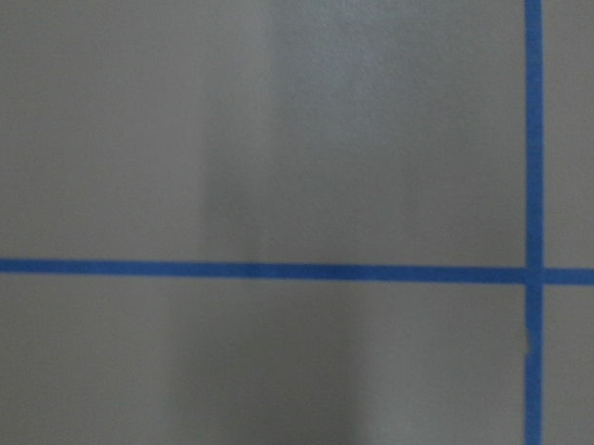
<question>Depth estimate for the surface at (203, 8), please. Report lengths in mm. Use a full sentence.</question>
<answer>Along the camera's viewing axis, the surface at (203, 8) is 289 mm out.</answer>
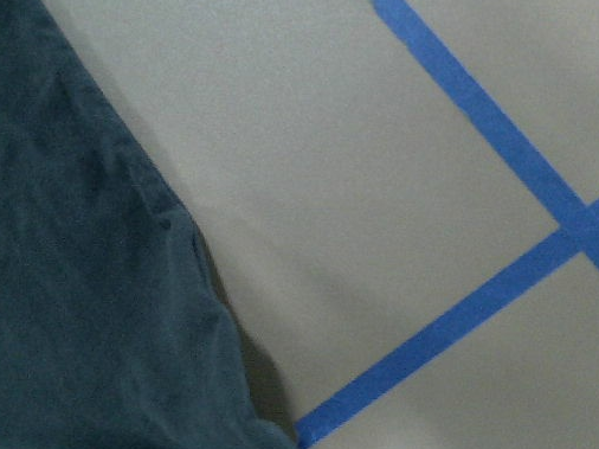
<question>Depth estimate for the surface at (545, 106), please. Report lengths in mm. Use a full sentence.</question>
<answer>Along the camera's viewing axis, the surface at (545, 106) is 185 mm out.</answer>
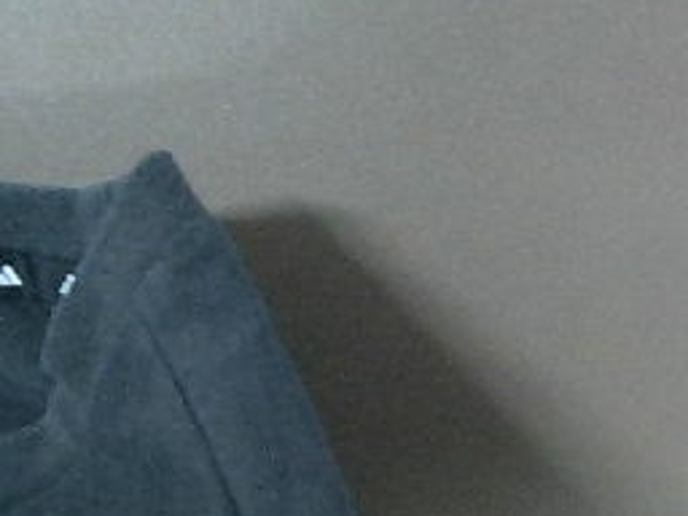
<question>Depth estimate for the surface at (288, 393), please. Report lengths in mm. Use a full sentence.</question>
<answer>Along the camera's viewing axis, the surface at (288, 393) is 194 mm out.</answer>
